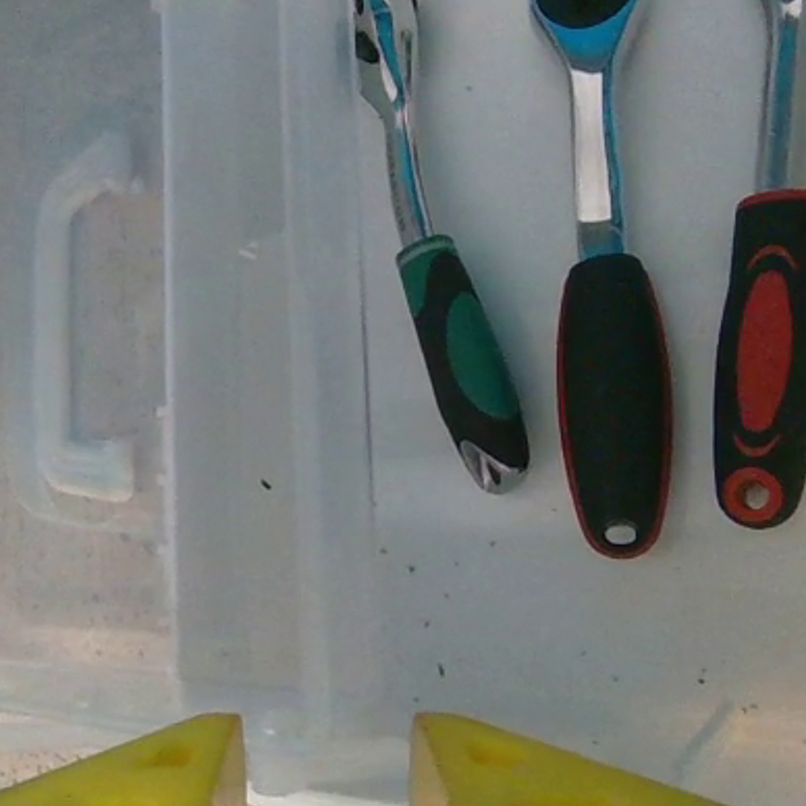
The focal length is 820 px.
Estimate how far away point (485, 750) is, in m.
0.080
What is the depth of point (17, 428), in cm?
33.0
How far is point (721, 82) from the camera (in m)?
0.184
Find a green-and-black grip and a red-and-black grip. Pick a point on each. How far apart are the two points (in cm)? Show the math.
Green-and-black grip: pixel (462, 352), depth ≈ 19.8 cm
Red-and-black grip: pixel (775, 318), depth ≈ 15.8 cm
Gap in the image plane ≈ 5.5 cm
Depth gap = 19.8 − 15.8 = 4.0 cm
Total distance = √(gap in the image plane² + depth gap²) = √(5.5² + 4.0²) = 6.8 cm
